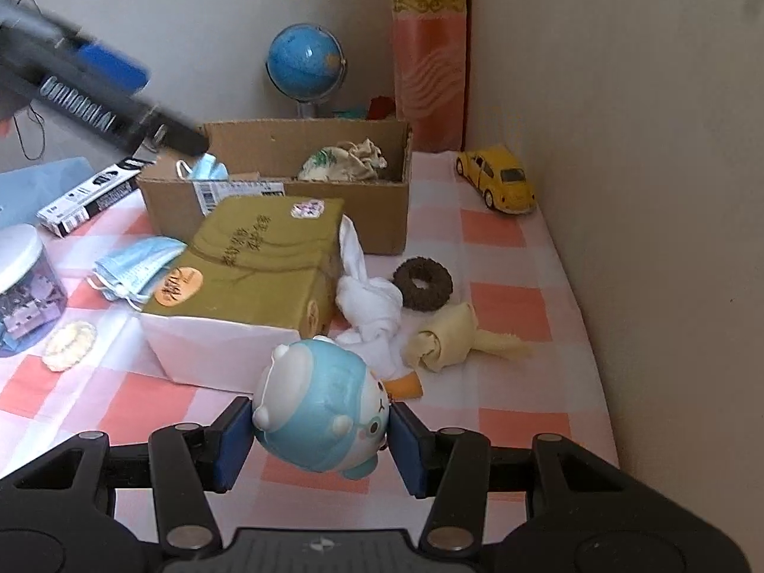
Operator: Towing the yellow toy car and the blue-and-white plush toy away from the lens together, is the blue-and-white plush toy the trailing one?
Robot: Yes
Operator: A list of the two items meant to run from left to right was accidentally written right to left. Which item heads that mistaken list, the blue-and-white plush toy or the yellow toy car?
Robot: The yellow toy car
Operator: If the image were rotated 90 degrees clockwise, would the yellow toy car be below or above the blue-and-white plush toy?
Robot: Below
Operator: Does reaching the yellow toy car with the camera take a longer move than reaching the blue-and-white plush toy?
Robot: Yes
